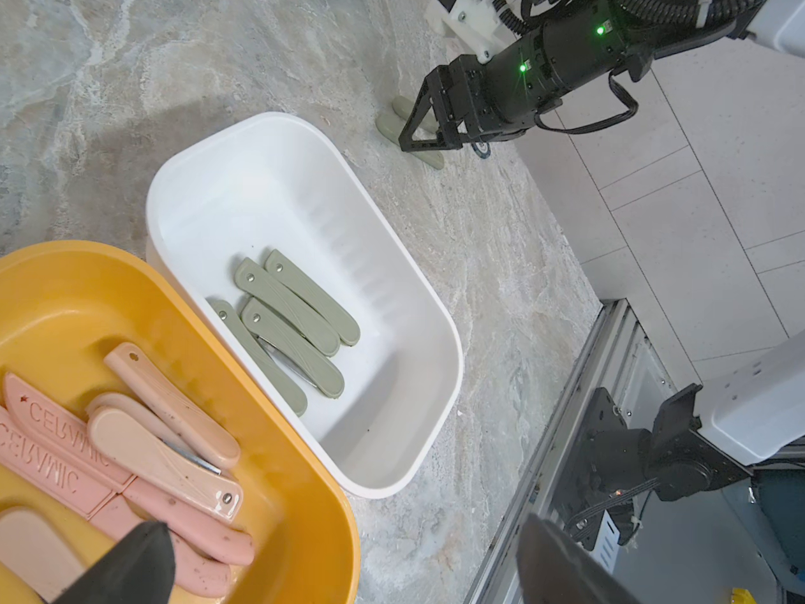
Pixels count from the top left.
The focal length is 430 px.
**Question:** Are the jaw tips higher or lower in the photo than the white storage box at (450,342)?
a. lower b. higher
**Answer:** a. lower

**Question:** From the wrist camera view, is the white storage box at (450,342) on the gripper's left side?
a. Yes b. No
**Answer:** b. No

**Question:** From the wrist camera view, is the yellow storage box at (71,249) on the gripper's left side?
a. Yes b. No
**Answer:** a. Yes

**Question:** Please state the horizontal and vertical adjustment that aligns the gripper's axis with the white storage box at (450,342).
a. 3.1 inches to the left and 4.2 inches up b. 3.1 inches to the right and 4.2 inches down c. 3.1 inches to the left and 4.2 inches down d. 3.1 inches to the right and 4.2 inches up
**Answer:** b. 3.1 inches to the right and 4.2 inches down

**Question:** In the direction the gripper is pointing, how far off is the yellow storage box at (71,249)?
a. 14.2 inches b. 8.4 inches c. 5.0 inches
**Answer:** c. 5.0 inches

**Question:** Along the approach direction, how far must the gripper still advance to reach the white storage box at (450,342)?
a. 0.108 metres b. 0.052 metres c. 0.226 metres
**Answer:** c. 0.226 metres

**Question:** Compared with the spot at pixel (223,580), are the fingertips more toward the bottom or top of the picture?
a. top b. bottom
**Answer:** a. top

